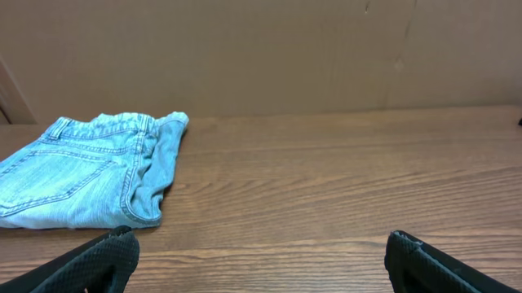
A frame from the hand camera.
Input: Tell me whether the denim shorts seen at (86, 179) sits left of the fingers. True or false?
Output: True.
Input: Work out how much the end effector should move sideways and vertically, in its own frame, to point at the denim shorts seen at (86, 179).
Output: Left: 9.2 inches and down: 4.7 inches.
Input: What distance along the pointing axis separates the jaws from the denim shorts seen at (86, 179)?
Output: 8.8 inches.
